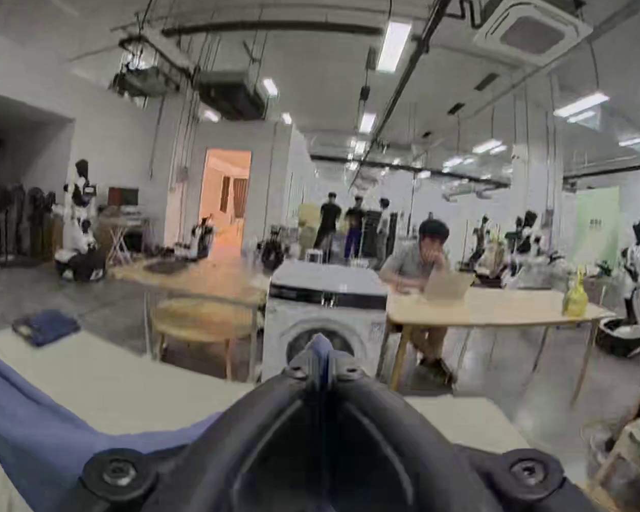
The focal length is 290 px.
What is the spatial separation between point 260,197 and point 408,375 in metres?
5.07

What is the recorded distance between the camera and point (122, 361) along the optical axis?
0.90 metres

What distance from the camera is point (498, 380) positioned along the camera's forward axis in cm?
200.9

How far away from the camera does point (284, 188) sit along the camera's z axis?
6232 mm

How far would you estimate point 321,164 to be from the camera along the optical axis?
25.574 ft

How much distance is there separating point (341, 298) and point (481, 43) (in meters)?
3.15

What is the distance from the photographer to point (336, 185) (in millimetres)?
7827

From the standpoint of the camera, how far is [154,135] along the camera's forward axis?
206.57 inches

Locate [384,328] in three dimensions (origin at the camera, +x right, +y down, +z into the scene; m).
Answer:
(0.315, 0.360, 1.384)

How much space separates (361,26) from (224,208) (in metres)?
4.80

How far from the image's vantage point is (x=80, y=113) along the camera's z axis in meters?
3.35

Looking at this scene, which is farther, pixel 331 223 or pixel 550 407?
pixel 331 223

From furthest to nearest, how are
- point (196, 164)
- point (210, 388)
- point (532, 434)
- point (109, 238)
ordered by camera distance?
point (196, 164)
point (109, 238)
point (532, 434)
point (210, 388)

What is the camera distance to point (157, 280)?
147.9 cm

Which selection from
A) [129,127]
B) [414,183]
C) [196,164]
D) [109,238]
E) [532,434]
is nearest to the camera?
[532,434]

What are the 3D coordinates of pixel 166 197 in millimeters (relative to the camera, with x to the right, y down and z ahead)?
(-3214, -1162, 5463)

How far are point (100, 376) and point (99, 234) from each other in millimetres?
4051

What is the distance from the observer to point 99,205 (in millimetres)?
4292

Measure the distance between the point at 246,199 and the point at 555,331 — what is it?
6.25 m

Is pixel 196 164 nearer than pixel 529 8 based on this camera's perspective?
No

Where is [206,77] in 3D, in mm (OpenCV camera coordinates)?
(-2105, -3206, 4362)

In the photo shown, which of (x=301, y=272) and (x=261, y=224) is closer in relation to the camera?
(x=301, y=272)

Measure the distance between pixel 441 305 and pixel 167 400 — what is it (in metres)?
1.45
